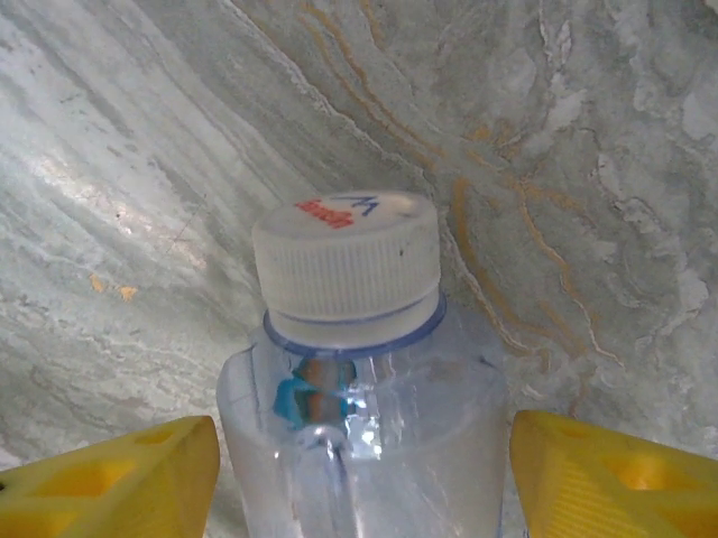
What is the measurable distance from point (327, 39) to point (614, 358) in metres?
0.11

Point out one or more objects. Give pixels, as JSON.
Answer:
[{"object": "clear bottle", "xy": [359, 415]}]

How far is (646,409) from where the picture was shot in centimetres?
12.7

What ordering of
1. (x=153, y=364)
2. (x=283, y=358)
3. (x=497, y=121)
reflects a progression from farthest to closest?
(x=153, y=364) → (x=497, y=121) → (x=283, y=358)

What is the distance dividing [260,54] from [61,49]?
4.1 centimetres

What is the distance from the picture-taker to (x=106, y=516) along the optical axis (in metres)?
0.06

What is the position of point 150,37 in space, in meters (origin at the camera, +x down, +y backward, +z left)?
(-0.048, -0.089, 0.043)

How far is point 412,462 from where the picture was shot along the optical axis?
7.4 cm

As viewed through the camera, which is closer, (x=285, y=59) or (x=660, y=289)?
(x=285, y=59)

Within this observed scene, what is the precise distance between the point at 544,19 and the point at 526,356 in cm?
8.2

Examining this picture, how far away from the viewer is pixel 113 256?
10.6 cm

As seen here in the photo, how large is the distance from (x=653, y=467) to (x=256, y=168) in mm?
94

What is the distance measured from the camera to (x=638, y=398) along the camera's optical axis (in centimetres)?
12.5

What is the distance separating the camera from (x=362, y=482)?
2.87 inches

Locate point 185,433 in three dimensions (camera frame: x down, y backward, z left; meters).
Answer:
(0.030, -0.081, 0.032)

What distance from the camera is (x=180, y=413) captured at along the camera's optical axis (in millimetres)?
124

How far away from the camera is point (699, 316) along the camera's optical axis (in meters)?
0.12
